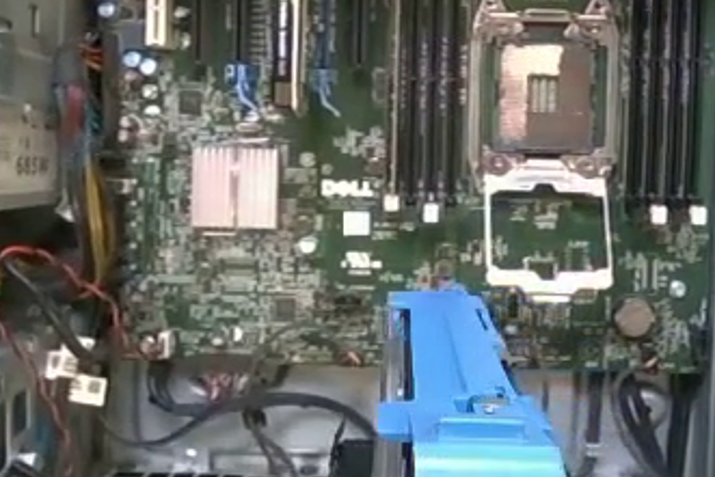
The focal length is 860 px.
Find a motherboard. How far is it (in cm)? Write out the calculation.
Position in the image: (413, 42)
Opposite edges: (106, 77), (713, 77)
Apparent size = 713 - 106 = 607 px
Real size: about 31.6 cm
Distance = focal length * real size / apparent size = 860 * 31.6 / 607 = 44.8 cm
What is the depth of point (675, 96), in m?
0.444
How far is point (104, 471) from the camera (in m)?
0.453
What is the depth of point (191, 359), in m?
0.459
